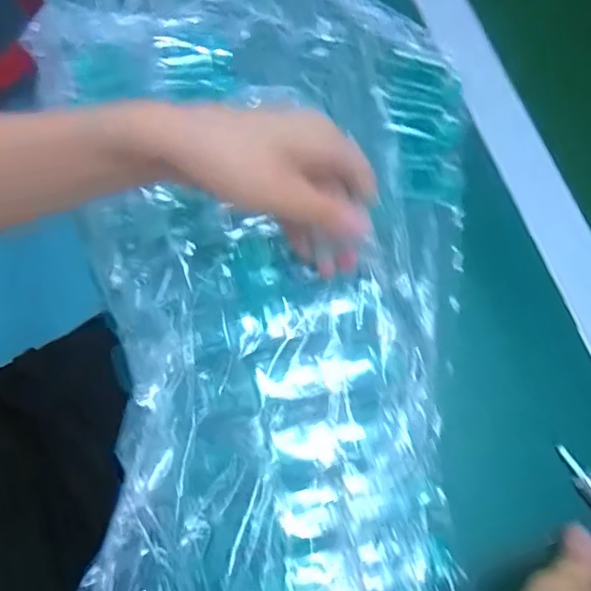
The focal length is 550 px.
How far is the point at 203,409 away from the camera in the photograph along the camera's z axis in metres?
0.355

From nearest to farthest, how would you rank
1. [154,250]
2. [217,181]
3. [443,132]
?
[217,181] < [154,250] < [443,132]

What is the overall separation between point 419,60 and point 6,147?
1.013ft

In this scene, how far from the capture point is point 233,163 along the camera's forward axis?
0.953 ft

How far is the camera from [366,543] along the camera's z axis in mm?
340

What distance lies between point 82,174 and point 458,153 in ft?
0.893

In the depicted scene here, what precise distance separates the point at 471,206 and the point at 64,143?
11.02 inches

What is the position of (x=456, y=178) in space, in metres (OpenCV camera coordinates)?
(0.120, -0.087, 0.417)

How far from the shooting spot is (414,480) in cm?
35.6

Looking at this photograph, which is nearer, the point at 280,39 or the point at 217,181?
the point at 217,181

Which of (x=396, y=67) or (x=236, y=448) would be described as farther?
(x=396, y=67)

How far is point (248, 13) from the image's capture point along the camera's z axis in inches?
17.74

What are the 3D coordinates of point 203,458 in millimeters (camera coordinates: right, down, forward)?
(-59, 104, 351)

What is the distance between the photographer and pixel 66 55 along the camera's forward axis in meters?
0.437

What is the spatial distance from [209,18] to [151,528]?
0.383 m

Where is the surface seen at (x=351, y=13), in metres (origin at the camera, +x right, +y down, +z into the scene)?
(0.046, -0.234, 0.459)

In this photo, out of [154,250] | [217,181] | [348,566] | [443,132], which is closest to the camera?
[217,181]

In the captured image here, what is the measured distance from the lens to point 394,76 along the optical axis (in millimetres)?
434

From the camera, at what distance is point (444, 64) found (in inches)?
17.30

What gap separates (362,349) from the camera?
0.384 m

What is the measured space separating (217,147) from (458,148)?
215 mm

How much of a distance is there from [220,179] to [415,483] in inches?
8.87

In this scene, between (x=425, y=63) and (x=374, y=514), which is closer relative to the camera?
(x=374, y=514)
